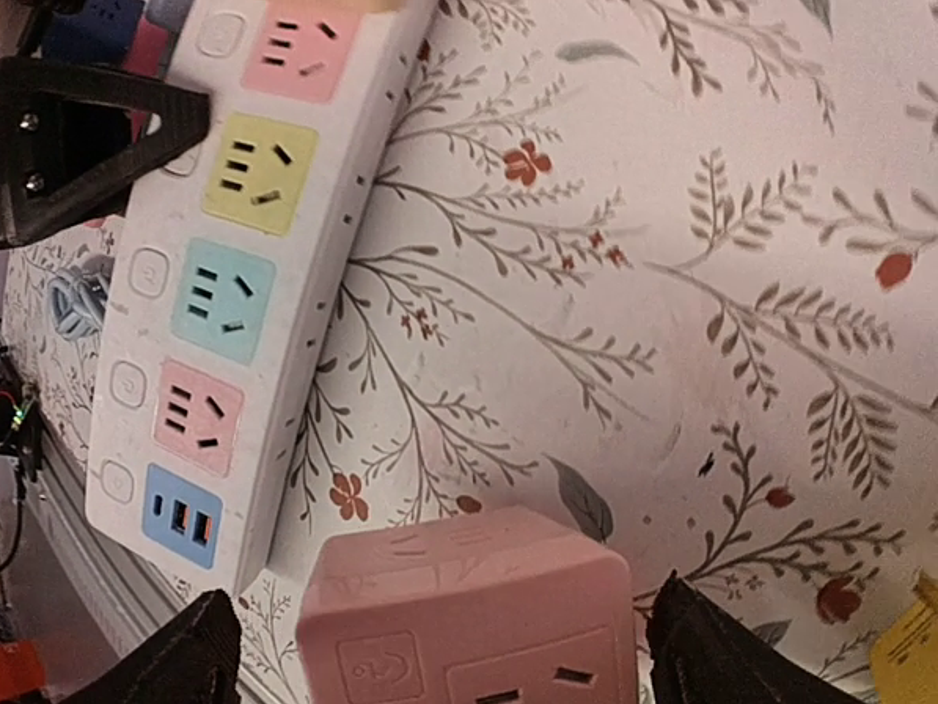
Prompt: Turn the picture upside down. Is the socket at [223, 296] now to the right or left of the peach cube adapter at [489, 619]?
Response: right

Prompt: Is the gripper's right side, from the camera's view, the side facing the socket?
Response: no

Prompt: If the peach cube adapter and the socket swapped places, would the peach cube adapter look smaller to the camera afterward?
Response: yes

Prompt: Switching sharp focus from the peach cube adapter to the socket, should the focus distance move farther or nearer?
Response: farther

